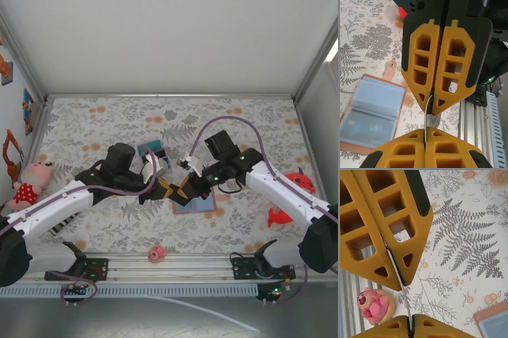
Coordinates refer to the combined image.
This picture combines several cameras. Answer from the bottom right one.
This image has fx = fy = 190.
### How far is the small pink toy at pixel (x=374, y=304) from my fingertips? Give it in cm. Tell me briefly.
21.6 cm.

